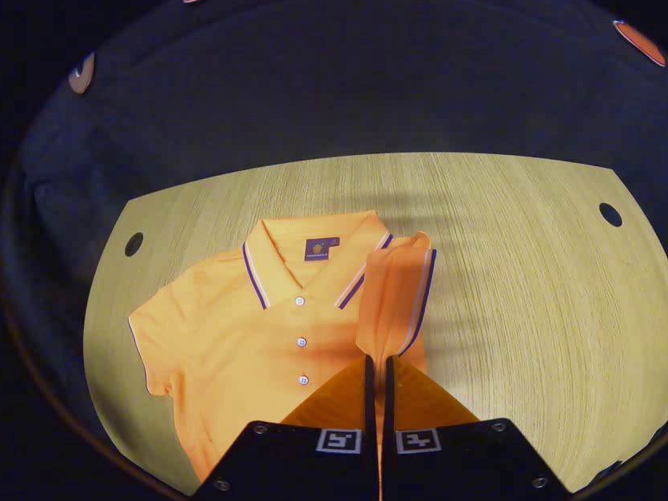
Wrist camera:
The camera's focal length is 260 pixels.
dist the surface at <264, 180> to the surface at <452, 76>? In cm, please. 30.6 cm
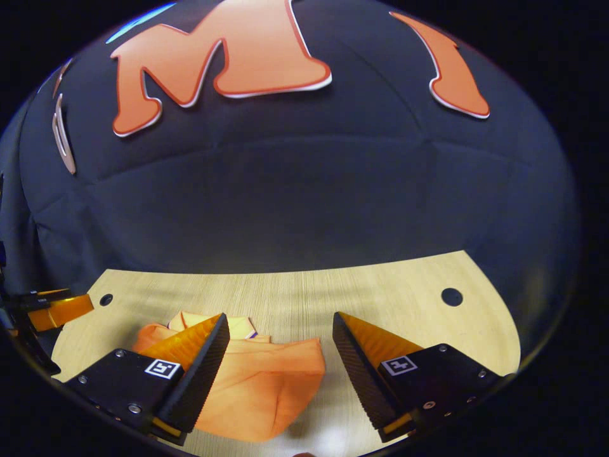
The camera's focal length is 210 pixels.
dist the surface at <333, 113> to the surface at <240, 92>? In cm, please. 12.4 cm
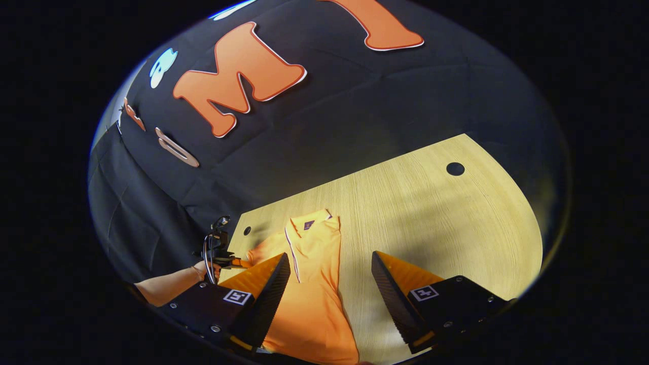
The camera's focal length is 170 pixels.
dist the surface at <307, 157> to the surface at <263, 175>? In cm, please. 19.0 cm
